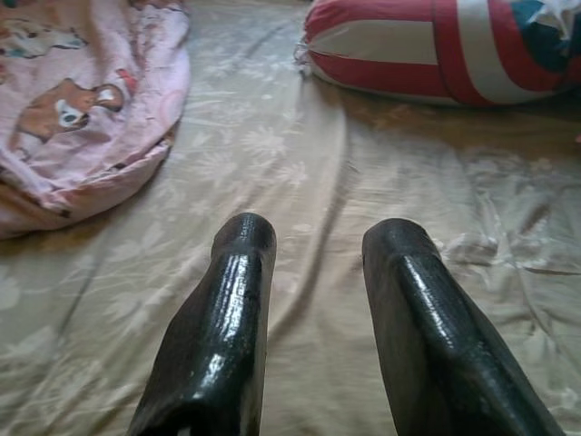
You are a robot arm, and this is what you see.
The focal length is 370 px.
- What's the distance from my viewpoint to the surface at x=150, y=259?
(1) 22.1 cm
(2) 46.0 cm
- (2)
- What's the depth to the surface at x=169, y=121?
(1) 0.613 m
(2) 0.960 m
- (1)
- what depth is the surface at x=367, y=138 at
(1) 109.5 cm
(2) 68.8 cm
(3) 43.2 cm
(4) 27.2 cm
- (2)
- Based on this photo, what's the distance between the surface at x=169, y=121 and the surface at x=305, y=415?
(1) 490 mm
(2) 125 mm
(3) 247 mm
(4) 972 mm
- (1)
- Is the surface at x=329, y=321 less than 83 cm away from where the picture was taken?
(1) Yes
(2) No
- (1)
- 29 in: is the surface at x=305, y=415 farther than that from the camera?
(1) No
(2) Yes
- (1)
